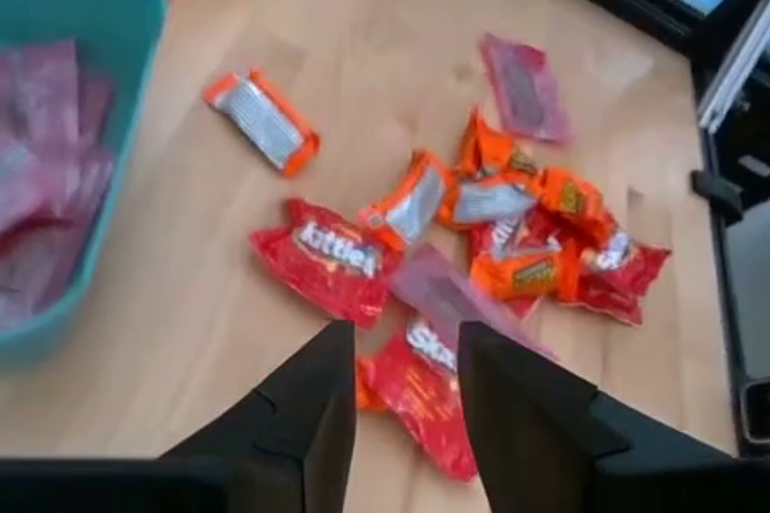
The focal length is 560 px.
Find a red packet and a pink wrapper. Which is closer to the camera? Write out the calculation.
Red packet: pixel (335, 264), depth: about 31.1 cm
Pink wrapper: pixel (522, 80), depth: about 47.7 cm
Comparison: 31.1 < 47.7
Closer to the camera: red packet
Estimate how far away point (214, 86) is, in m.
0.35
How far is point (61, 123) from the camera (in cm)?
28.0
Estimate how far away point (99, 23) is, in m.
0.29
